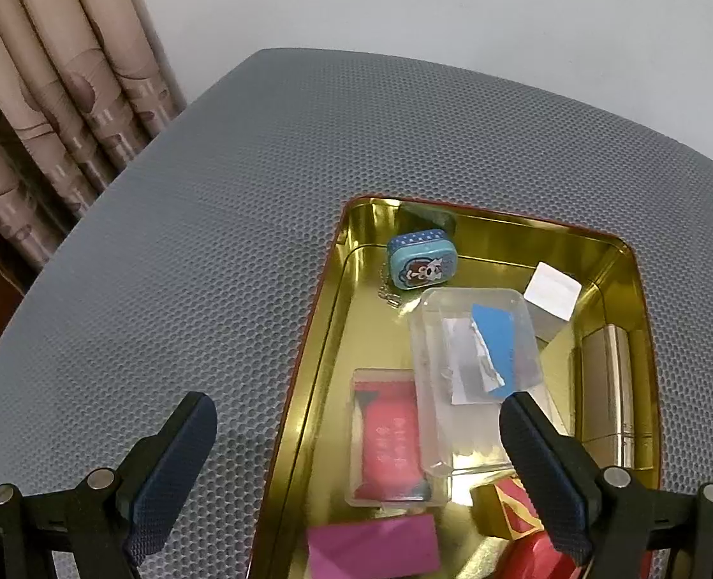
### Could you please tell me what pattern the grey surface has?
A honeycomb-like texture

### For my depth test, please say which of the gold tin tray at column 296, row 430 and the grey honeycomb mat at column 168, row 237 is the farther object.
grey honeycomb mat

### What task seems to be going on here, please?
The gripper appears to be picking up or placing small items in a gold-coloured tin.

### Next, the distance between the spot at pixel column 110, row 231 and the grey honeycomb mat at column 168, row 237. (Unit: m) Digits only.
0.071

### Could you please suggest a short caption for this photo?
Gripper over assorted small items

